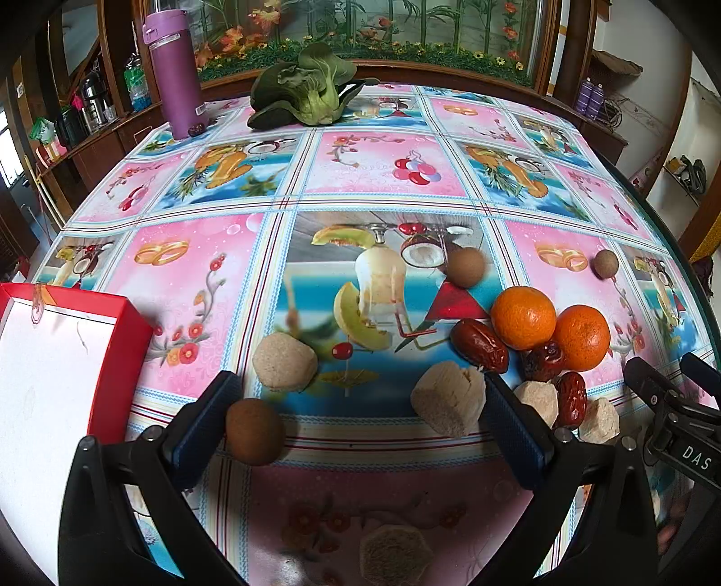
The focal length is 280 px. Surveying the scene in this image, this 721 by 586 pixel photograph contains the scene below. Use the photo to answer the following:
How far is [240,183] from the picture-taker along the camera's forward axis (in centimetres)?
19.6

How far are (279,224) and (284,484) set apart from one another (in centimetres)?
14.2

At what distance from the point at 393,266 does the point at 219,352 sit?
97mm

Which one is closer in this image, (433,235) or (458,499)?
(458,499)

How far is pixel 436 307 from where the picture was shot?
0.426ft

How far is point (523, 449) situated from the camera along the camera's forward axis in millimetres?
63

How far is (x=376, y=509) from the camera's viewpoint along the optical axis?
0.260 ft

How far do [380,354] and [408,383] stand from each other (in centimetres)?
1.7

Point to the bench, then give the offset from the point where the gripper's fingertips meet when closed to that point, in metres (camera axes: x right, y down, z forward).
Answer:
(361,496), offset (0.002, 0.038, -0.048)

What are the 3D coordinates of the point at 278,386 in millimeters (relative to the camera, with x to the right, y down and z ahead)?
(-30, 34, 99)

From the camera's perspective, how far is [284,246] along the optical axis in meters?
0.15

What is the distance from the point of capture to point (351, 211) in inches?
6.70

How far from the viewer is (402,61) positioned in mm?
782

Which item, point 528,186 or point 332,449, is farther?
point 528,186

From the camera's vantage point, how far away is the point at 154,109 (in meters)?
0.75

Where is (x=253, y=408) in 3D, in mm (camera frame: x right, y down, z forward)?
(-35, 38, 84)

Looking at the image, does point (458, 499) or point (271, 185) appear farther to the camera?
point (271, 185)

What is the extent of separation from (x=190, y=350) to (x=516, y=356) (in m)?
0.16
